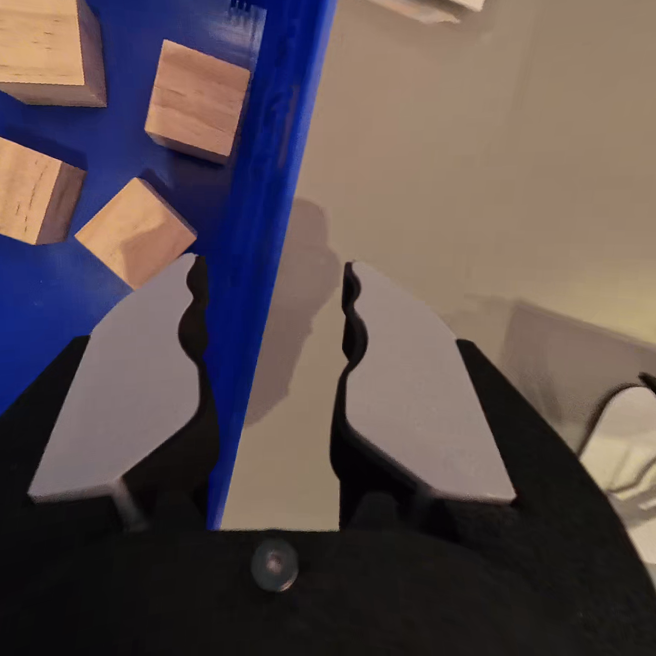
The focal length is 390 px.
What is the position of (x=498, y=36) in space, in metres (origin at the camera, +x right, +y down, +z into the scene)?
(0.099, -0.173, 0.230)

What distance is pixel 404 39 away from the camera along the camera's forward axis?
21.5 cm

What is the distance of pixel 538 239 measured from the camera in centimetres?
31.5

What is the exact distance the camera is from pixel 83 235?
0.524ft

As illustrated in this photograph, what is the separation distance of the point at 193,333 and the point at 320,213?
0.158 meters

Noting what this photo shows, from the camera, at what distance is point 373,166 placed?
0.233m

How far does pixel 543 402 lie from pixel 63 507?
0.385 metres

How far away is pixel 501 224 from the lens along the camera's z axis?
0.302 m

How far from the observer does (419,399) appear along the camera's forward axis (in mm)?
81

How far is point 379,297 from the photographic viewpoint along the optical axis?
10.8cm

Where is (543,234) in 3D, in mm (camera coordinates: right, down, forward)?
(161, -74, 315)

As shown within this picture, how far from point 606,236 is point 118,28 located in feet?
1.198

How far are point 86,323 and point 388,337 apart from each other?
190mm

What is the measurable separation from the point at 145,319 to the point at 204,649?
0.221ft

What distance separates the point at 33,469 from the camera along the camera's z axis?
5.9 centimetres

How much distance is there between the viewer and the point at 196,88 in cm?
15.5

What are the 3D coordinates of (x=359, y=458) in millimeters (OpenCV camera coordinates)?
(5, 23, 73)

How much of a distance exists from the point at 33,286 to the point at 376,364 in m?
0.205
